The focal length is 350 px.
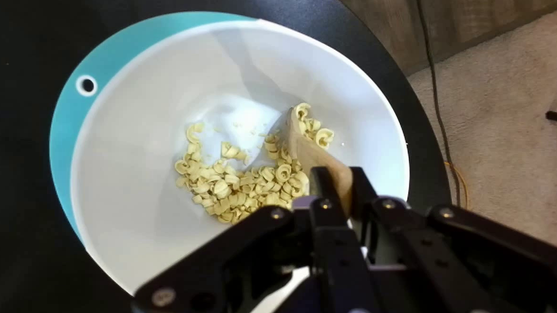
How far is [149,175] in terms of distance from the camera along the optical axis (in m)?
0.37

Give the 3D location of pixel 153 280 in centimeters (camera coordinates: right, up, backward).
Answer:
(-3.2, -3.2, -8.9)

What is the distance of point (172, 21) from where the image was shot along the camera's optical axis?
0.25 meters

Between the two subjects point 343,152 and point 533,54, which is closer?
point 343,152

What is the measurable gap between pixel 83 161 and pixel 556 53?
1631mm

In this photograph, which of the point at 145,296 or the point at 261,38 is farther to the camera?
the point at 261,38

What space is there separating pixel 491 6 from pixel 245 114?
47.39 inches

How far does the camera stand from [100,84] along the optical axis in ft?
0.82

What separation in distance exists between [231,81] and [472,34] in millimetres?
1166

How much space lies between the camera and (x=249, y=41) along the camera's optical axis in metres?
0.28

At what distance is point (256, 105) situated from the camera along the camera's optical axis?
0.41 m

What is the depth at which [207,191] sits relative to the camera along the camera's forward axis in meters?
0.41

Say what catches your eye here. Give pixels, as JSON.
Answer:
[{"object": "spoon", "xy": [306, 150]}]

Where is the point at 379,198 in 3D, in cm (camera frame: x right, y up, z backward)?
(3.9, -1.6, -13.6)

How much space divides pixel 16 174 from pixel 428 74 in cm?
121.4

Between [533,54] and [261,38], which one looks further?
[533,54]

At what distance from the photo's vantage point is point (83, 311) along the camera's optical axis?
476mm

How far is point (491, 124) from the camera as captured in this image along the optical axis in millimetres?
1347
